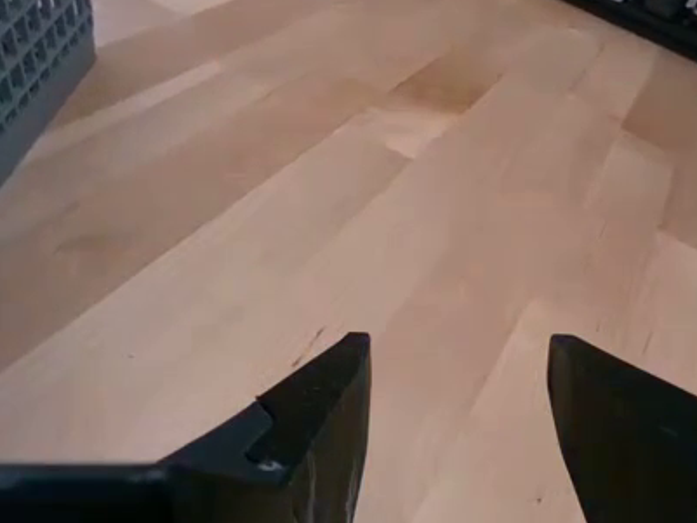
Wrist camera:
From this vantage point, how far off is the surface at (338, 218) (mm)?
Answer: approx. 279 mm
distance from the surface at (489, 287) to the surface at (44, 202) (mm)?
Answer: approx. 202 mm
The surface at (44, 202) — depth (mm)?
Answer: approx. 253 mm
At what distance from the camera does the surface at (489, 287) appear (mm)?
Answer: approx. 264 mm
For this image, determine the depth of the surface at (690, 301). Report lengths in mm.
Answer: approx. 283 mm
What is the distance between the surface at (355, 165) and the surface at (690, 301), measured point to point (mm)?
Answer: approx. 193 mm
What depth would a depth sensor at the camera report for the surface at (418, 289) (mm)?
Answer: approx. 256 mm
